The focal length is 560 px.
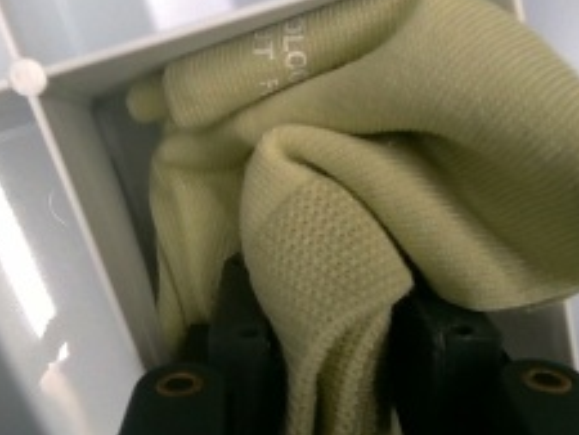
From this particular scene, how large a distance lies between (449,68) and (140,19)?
7.4 centimetres

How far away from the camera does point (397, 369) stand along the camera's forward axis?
0.08m

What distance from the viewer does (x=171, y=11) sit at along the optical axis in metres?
0.12

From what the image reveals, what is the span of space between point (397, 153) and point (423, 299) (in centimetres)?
2.1

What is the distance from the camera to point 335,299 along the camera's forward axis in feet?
0.24

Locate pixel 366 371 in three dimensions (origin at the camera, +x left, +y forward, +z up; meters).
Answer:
(-0.011, 0.078, -0.022)

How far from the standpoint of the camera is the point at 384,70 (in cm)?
7.5

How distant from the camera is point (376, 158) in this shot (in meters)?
0.08

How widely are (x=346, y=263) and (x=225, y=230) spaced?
28 millimetres

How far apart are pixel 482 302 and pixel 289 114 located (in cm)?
3.8

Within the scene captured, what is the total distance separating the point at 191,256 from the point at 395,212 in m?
0.04

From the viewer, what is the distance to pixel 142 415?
6.1 cm

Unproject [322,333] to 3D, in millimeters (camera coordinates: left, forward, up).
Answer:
(-4, 74, -15)

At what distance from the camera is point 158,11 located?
11.9 centimetres

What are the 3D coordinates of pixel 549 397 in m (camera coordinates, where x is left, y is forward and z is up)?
(-0.031, 0.065, -0.021)

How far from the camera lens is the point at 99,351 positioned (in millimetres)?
131

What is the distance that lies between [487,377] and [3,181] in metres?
0.09

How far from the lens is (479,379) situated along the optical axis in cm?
7.2
